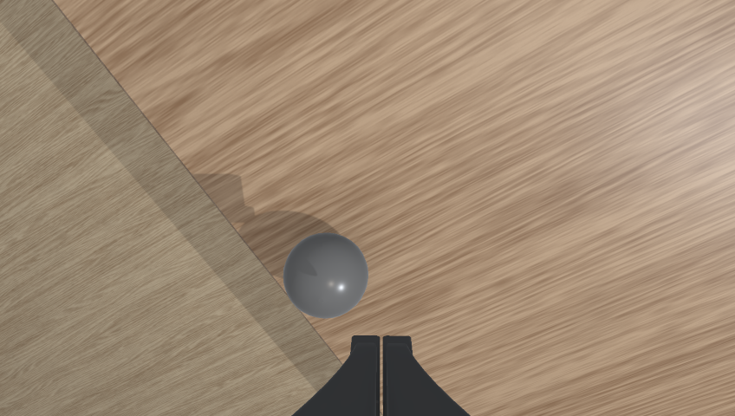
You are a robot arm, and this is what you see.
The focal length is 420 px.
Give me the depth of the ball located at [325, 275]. roughly 18.0 cm
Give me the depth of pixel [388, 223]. roughly 21.0 cm
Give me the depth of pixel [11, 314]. roughly 135.7 cm
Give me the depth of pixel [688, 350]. roughly 23.7 cm
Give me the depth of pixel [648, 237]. roughly 20.9 cm
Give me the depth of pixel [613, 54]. roughly 17.5 cm
